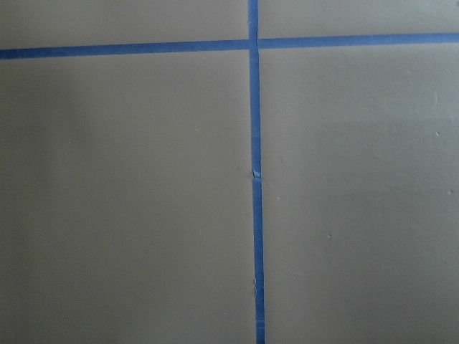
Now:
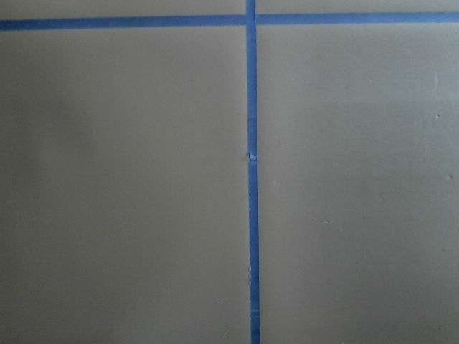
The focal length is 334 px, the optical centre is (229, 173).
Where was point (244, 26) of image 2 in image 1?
[247, 50]
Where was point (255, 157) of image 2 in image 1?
[259, 174]
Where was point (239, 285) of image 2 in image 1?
[245, 297]
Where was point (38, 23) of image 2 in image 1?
[53, 50]
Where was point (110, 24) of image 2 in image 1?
[120, 51]
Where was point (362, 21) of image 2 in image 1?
[362, 43]
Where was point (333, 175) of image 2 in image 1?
[335, 191]
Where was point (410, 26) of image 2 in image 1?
[409, 47]
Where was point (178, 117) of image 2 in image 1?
[185, 137]
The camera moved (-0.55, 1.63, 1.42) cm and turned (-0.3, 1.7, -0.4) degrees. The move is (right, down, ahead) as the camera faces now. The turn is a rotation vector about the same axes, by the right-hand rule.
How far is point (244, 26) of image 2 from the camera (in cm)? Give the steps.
Same point in image 1: (247, 50)
Lens distortion: small
Corrected for the turn = (247, 50) rotated by (0.3, -1.7, 0.4) degrees = (238, 48)
Disparity in y = 48 - 26 = 22 px
Pixels from centre = 48 - 173 = -125 px
Depth = (focal length · move down - pixels from centre · move ahead) / disparity = (334 · 1.63 - (-125) · 1.42) / 22 = (544.42 - (-177.5)) / 22 = 721.92 / 22 = 32.8 cm
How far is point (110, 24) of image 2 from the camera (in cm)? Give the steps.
Same point in image 1: (120, 51)
Lens distortion: small
Corrected for the turn = (120, 51) rotated by (0.3, -1.7, 0.4) degrees = (110, 47)
Disparity in y = 47 - 24 = 23 px
Pixels from centre = 47 - 173 = -126 px
Depth = (focal length · move down - pixels from centre · move ahead) / disparity = (334 · 1.63 - (-126) · 1.42) / 23 = (544.42 - (-178.92)) / 23 = 723.34 / 23 = 31.4 cm
